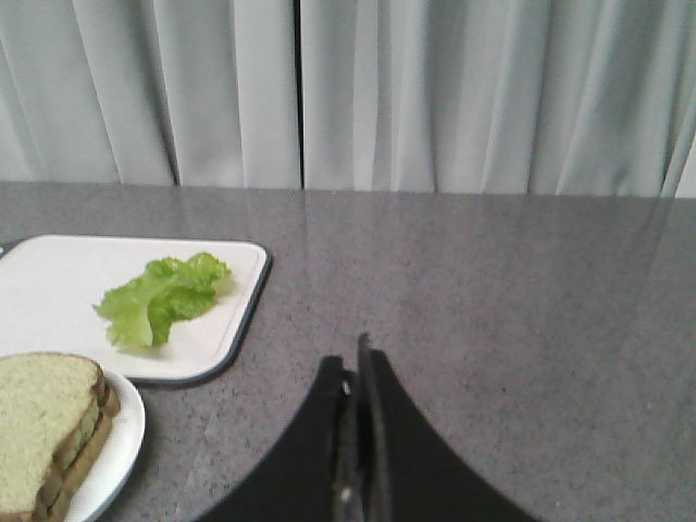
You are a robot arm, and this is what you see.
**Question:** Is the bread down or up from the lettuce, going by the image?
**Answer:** down

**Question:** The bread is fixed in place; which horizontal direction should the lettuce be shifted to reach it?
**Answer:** left

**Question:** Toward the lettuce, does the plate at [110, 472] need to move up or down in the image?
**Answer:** up

